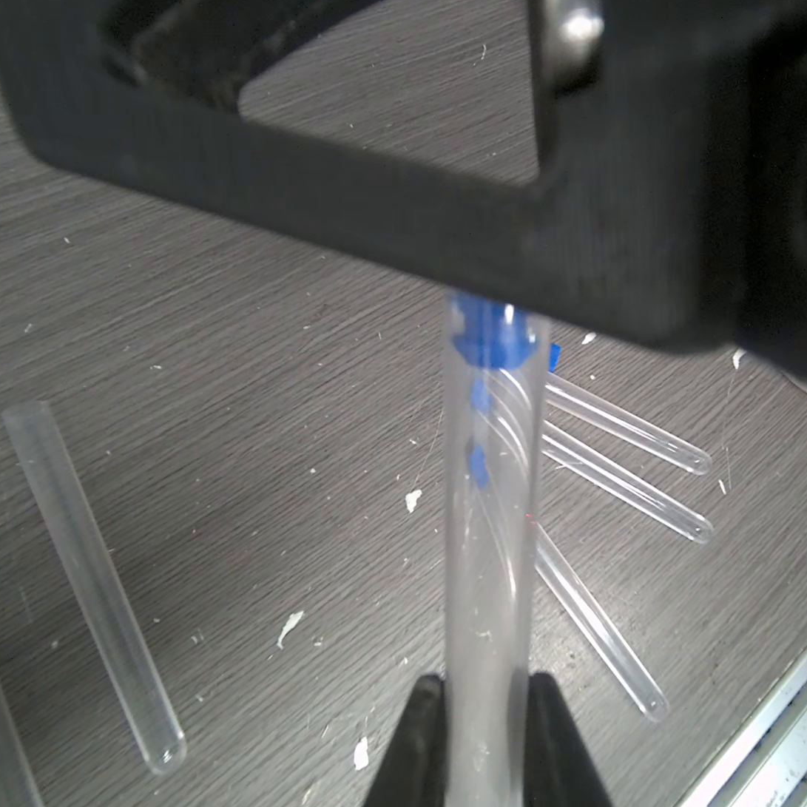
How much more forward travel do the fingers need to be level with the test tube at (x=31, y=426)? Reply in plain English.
Around 4.9 inches to go.
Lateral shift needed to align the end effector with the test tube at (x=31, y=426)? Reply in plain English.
Roughly 7.3 inches left for the test tube at (x=31, y=426).
